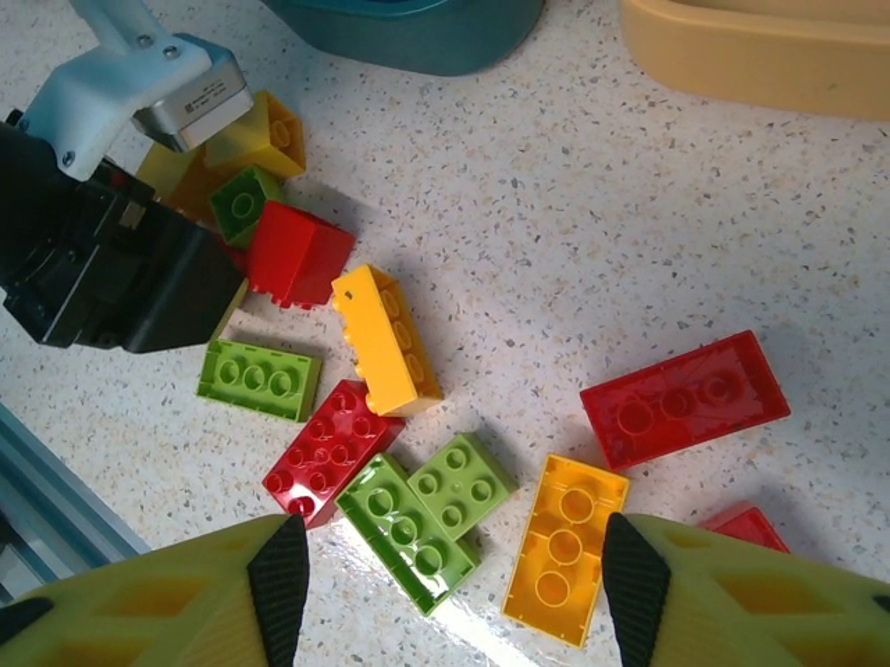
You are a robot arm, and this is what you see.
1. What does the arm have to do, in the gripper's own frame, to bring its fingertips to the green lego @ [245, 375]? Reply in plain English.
In the end effector's frame, the offset from the fingertips to the green lego @ [245, 375] is 0.102 metres left, 0.064 metres down and 0.166 metres forward.
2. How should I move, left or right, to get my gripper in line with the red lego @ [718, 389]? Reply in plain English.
To center on the red lego @ [718, 389], the arm must translate right.
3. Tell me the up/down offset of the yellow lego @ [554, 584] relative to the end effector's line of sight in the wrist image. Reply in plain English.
In the eye-in-hand camera, the up/down gap between the gripper's aim and the yellow lego @ [554, 584] is 0.099 metres down.
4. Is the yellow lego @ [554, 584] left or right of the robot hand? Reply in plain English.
For alignment with the yellow lego @ [554, 584], the direction of travel is right.
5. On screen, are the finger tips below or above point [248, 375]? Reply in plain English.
The finger tips appear below point [248, 375] in the 2D image.
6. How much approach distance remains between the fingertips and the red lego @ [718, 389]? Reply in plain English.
To be level with the red lego @ [718, 389], the gripper must still advance 0.096 metres.
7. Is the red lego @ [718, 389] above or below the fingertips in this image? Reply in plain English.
The red lego @ [718, 389] appears above the fingertips in the image.
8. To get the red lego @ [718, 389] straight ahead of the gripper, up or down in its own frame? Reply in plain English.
For pointing at the red lego @ [718, 389], the required vertical shift in gripper coordinates is down.
